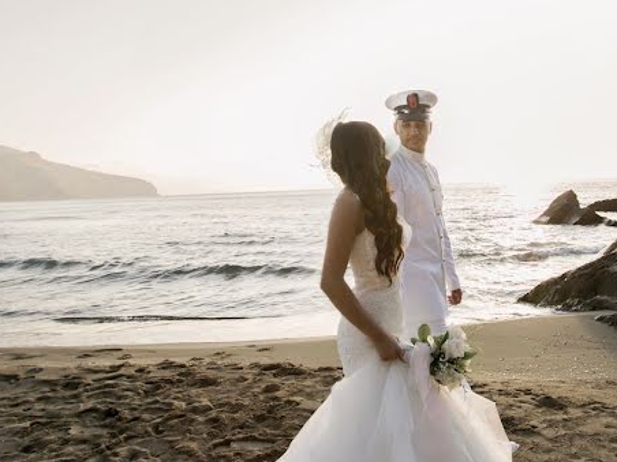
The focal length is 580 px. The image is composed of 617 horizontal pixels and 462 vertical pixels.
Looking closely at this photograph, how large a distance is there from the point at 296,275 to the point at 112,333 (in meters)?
6.91

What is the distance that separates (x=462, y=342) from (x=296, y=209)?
204 feet

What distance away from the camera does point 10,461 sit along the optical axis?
521cm

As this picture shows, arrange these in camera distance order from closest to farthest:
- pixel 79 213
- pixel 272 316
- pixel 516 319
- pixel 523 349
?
pixel 523 349 → pixel 516 319 → pixel 272 316 → pixel 79 213

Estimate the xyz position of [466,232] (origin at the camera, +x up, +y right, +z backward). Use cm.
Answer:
(-9, 782, -2758)

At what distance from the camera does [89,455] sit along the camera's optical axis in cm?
519

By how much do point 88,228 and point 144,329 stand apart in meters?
35.6

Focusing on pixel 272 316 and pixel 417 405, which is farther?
pixel 272 316

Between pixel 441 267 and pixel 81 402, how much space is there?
14.0ft

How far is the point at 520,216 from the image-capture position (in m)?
39.5

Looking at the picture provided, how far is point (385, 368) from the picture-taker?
9.53 feet

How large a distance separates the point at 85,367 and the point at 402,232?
6.38 meters

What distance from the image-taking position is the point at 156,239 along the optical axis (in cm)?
3242

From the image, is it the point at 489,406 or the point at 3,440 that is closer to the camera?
the point at 489,406

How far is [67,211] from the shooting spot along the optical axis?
8202cm

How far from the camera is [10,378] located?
7.82m

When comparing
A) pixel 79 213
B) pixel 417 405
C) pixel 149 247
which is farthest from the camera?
pixel 79 213

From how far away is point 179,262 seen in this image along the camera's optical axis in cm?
2190

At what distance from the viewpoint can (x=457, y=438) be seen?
2888 mm

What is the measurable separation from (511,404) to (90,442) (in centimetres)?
378

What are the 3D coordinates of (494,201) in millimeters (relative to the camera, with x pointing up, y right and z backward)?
(3375, 21369, -63314)

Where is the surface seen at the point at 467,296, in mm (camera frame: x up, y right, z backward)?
(-1476, 3584, -12569)

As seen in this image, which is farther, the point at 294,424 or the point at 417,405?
the point at 294,424
